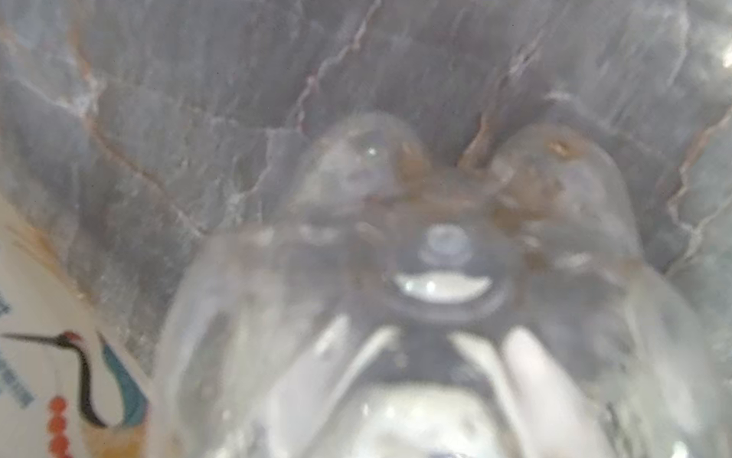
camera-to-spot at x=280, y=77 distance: 9.1 cm
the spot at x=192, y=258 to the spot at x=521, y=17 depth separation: 4.7 cm
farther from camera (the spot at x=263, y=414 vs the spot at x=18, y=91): the spot at x=18, y=91
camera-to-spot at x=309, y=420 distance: 6.7 cm
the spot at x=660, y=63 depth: 7.0 cm
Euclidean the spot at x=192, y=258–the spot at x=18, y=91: 4.5 cm
